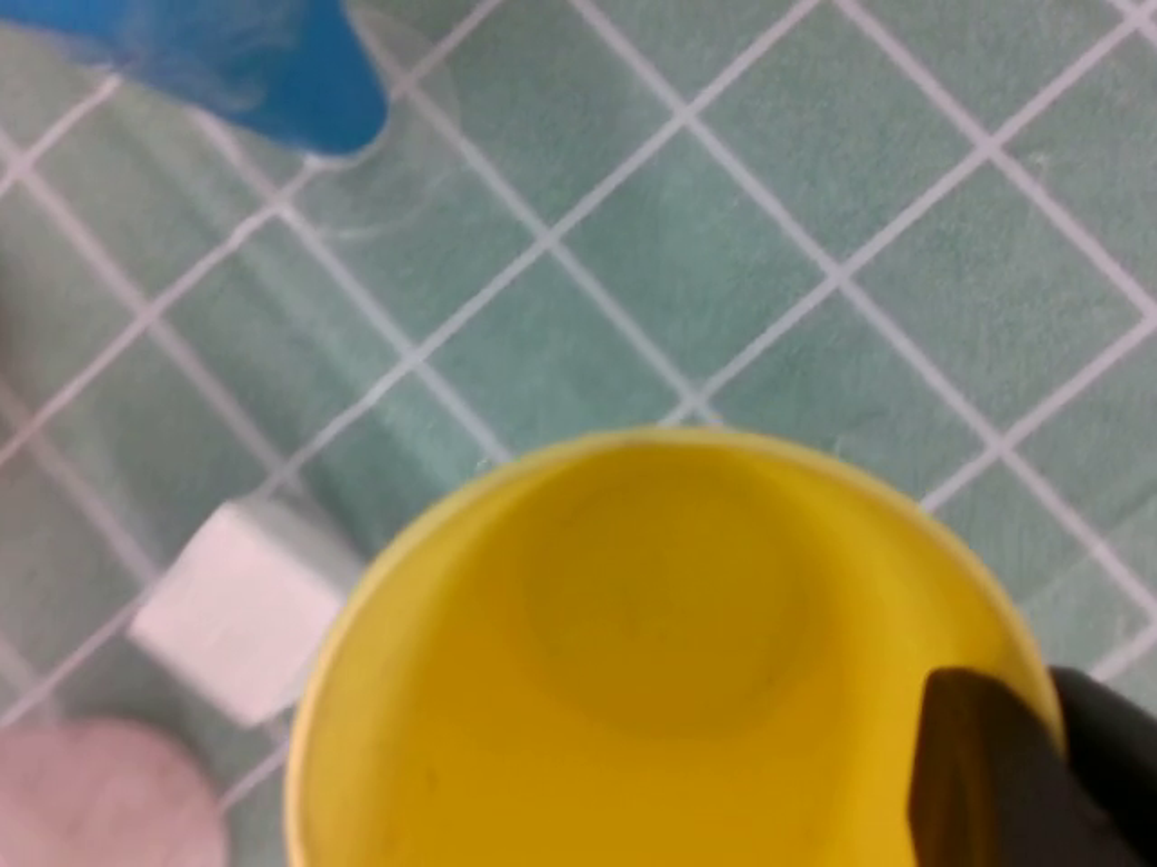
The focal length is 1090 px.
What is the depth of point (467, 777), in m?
0.145
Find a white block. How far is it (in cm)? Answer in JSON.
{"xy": [243, 609], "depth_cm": 24.0}
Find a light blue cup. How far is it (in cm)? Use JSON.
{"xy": [223, 71], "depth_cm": 17.7}
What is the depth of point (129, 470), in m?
0.277
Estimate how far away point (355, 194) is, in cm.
27.0
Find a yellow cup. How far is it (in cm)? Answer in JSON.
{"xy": [669, 676], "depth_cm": 16.3}
